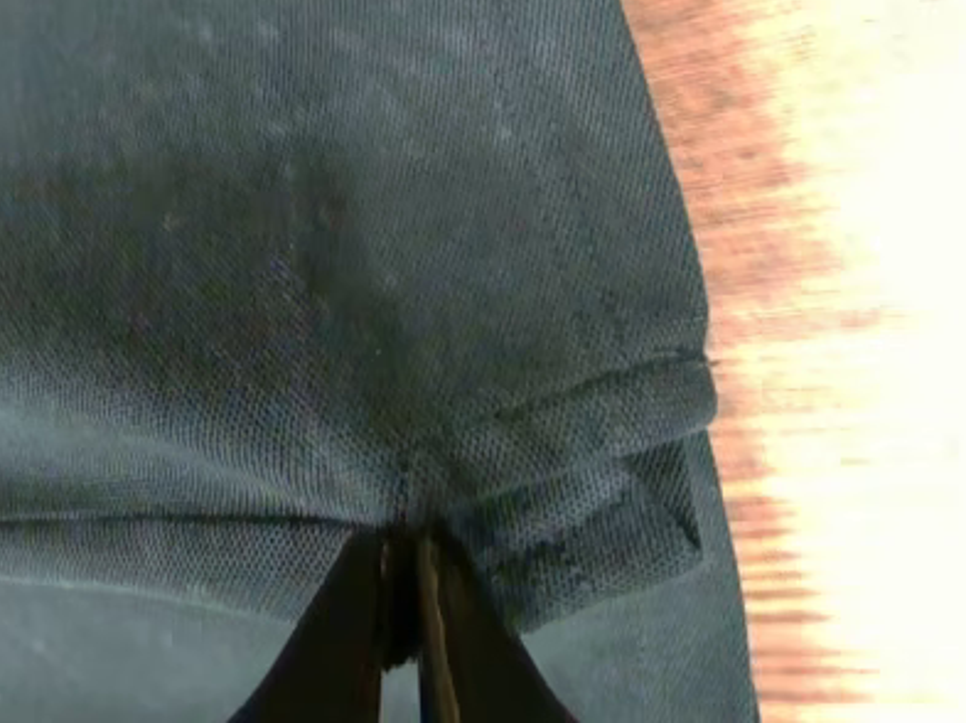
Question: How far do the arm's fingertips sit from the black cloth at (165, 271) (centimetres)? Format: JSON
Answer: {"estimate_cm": 7.9}

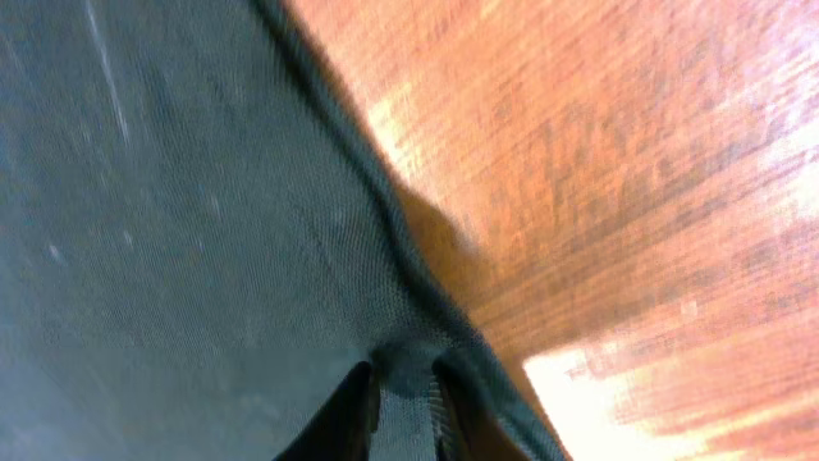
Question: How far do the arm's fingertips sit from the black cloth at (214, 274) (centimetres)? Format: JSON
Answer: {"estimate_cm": 5.2}

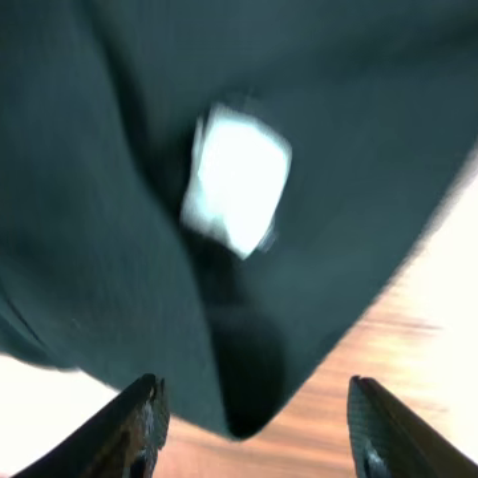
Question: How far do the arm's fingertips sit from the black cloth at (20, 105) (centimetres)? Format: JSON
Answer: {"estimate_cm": 12.7}

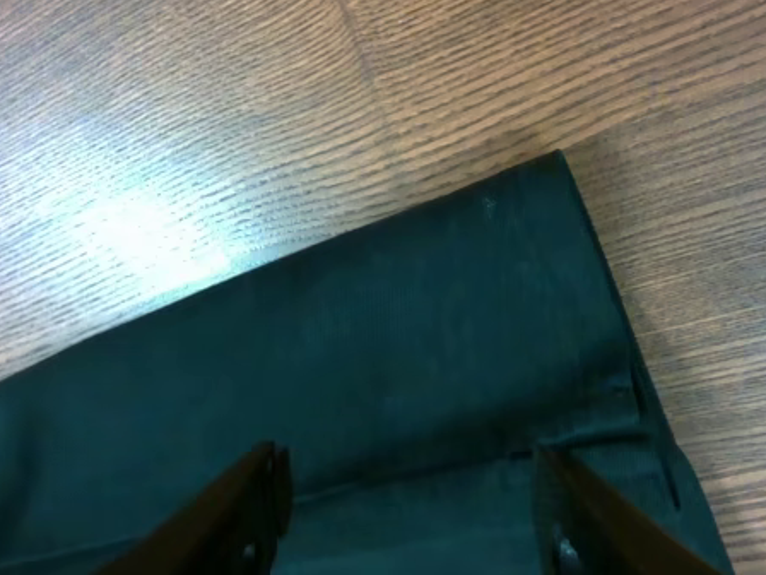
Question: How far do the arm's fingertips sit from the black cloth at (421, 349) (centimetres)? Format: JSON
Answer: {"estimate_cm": 9.5}

